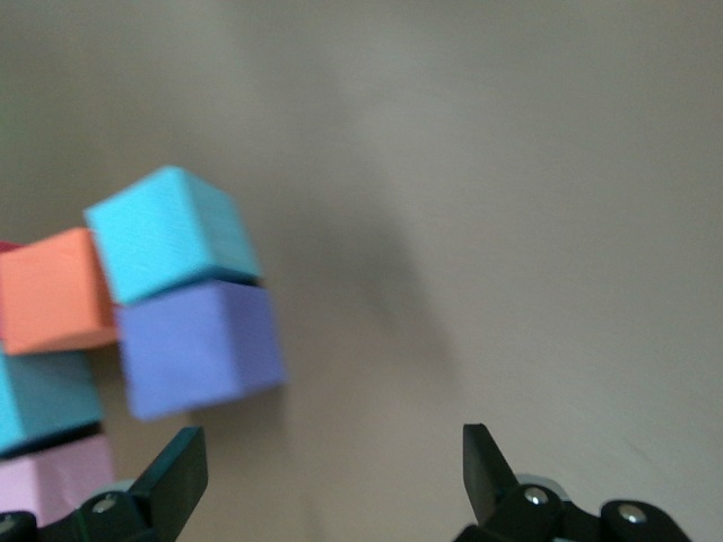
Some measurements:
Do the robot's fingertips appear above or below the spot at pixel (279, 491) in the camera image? above
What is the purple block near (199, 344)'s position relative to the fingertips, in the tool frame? 2.9 in left, 0.6 in up, 2.5 in forward
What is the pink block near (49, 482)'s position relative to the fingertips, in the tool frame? 6.7 in left, 2.8 in down, 3.2 in forward
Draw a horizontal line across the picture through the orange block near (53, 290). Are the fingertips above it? no
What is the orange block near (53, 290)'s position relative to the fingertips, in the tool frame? 6.4 in left, 1.6 in up, 3.4 in forward
